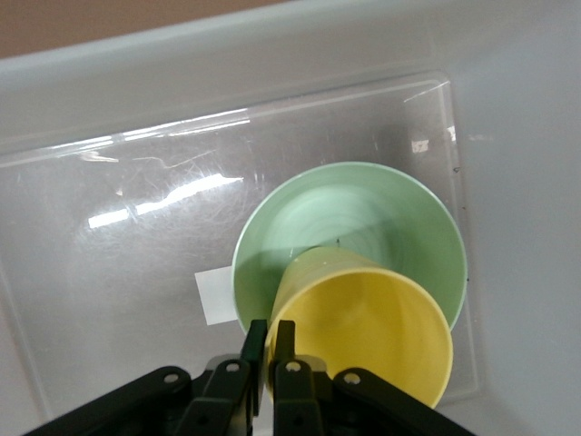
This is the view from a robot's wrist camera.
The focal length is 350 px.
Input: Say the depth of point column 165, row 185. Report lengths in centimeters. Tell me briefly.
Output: From where the picture was taken, point column 165, row 185 is about 21.1cm away.
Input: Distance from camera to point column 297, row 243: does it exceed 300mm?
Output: Nope
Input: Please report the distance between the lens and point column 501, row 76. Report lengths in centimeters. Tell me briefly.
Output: From where the picture was taken, point column 501, row 76 is about 16.9cm away.
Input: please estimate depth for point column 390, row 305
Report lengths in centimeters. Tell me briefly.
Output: Point column 390, row 305 appears at a camera distance of 19.4cm.
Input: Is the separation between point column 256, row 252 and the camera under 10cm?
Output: Nope
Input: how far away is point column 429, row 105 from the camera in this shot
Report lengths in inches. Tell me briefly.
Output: From the viewpoint of this photo, point column 429, row 105 is 8.3in away.
